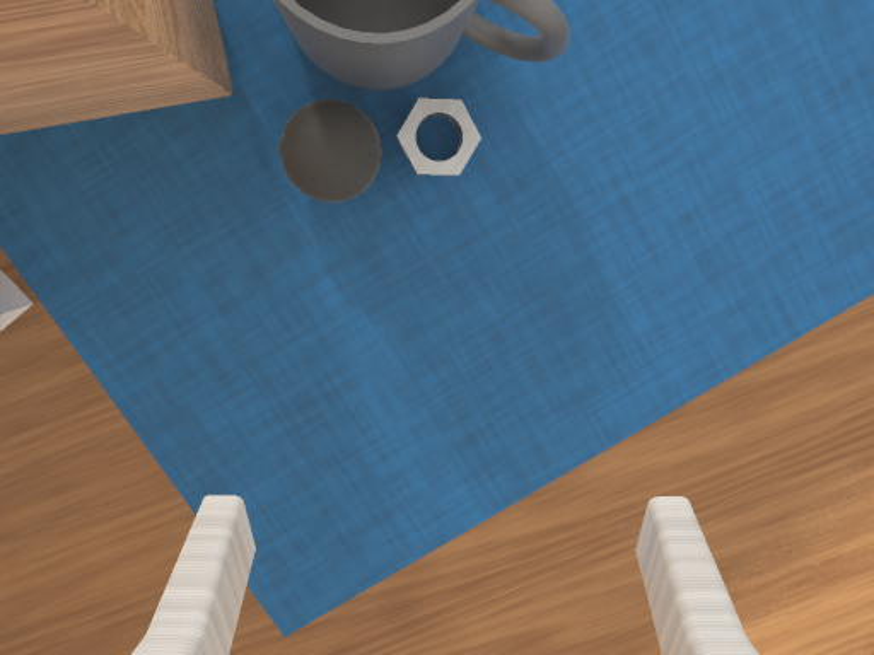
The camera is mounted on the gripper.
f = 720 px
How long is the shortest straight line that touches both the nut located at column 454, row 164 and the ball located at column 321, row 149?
8mm
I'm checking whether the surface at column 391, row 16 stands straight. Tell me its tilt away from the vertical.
90 degrees
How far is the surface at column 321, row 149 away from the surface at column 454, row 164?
62mm
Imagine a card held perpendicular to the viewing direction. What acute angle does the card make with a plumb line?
78 degrees
